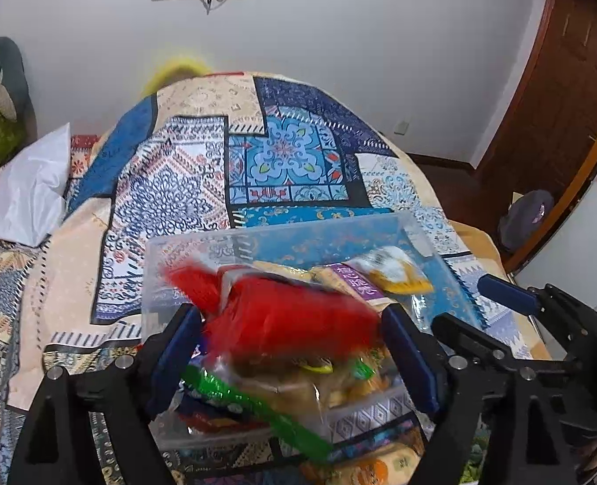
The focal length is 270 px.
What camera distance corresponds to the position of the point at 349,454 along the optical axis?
0.563ft

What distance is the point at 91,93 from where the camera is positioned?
2.866ft

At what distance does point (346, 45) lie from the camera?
105.0 centimetres

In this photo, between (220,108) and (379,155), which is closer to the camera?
(220,108)

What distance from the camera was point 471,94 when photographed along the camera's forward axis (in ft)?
4.44

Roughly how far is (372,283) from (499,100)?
2164 millimetres

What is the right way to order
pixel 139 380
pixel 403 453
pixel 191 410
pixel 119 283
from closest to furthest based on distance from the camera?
1. pixel 139 380
2. pixel 191 410
3. pixel 403 453
4. pixel 119 283

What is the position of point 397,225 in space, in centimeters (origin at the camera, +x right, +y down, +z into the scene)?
(10.4, -1.8, 27.3)

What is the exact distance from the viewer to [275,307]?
4.54 inches

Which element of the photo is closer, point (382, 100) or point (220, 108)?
point (220, 108)

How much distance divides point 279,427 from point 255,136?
40.0cm

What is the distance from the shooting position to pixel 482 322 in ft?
0.87

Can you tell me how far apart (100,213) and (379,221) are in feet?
1.17

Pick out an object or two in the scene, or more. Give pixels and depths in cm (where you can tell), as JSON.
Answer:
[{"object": "blurred red snack bag", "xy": [291, 315], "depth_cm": 11.6}, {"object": "clear plastic bin", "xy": [291, 231]}, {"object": "wooden door", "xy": [564, 96]}, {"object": "white plastic bag", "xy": [23, 196]}]

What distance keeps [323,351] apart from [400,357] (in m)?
0.04

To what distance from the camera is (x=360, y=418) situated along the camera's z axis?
19.5 cm

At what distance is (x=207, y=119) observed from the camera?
38.5 centimetres

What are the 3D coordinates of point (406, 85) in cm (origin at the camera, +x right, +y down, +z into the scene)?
(62.6, -89.3, 127.8)
